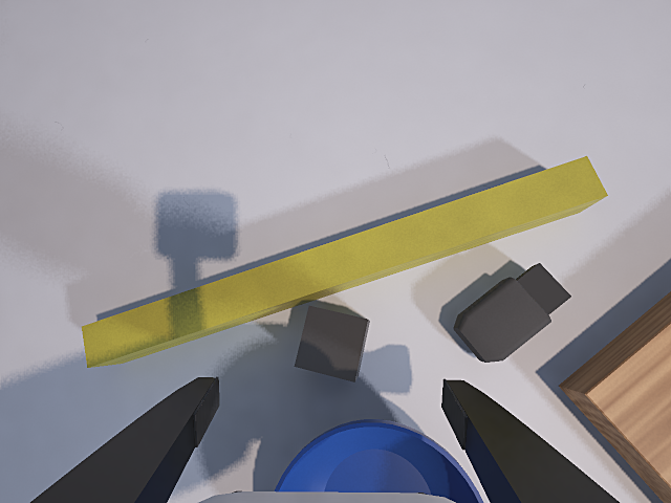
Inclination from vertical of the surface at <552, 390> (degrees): 90 deg
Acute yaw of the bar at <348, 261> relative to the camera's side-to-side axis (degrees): 17 deg
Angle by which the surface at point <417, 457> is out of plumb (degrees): 50 deg
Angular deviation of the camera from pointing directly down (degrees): 14 deg
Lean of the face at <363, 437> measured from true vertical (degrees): 46 deg
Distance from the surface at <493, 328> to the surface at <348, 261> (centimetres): 7 centimeters
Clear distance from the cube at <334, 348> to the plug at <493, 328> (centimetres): 4 centimeters
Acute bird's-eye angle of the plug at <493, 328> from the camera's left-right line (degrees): 37 deg
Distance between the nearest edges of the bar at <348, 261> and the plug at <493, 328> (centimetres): 2 centimeters
